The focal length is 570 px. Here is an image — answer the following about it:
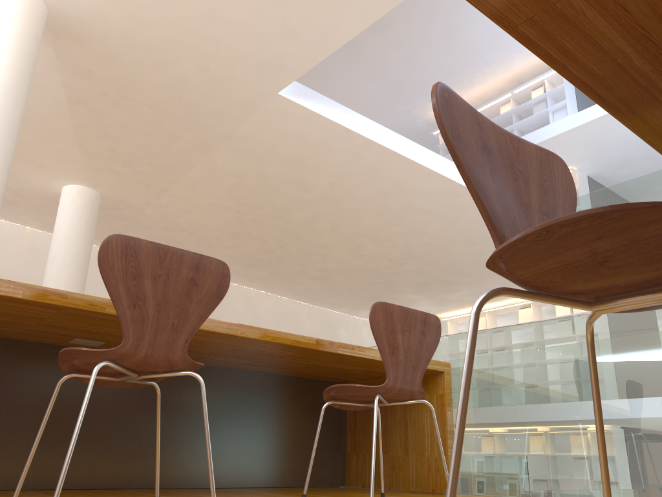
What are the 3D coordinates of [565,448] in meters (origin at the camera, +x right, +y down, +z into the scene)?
(0.99, 0.85, 2.43)

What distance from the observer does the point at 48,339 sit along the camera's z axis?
7.47 ft

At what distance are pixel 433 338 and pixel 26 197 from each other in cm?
622

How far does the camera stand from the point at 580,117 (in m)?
8.31

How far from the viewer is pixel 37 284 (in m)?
7.59

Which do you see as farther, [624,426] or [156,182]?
[156,182]

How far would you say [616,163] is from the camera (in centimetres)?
930

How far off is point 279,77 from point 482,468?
3.48 meters

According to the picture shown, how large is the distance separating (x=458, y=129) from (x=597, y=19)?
0.30 metres

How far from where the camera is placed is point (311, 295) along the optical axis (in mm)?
10023

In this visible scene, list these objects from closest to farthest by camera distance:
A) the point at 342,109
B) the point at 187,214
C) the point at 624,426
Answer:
1. the point at 624,426
2. the point at 342,109
3. the point at 187,214

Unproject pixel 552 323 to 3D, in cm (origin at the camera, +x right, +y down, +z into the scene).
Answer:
(101, 34, 261)

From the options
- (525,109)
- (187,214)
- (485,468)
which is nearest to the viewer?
(485,468)

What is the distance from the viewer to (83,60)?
15.1 feet

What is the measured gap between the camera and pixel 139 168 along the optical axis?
6.20m

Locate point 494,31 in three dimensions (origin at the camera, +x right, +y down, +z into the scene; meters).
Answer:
(2.78, -3.69, 9.74)

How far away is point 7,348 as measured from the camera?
2.27 metres

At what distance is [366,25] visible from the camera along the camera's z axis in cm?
432

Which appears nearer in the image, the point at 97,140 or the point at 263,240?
the point at 97,140

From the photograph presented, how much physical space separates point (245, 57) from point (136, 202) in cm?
306

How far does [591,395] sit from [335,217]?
16.4 ft

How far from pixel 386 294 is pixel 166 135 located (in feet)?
17.1

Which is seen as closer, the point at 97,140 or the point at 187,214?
the point at 97,140
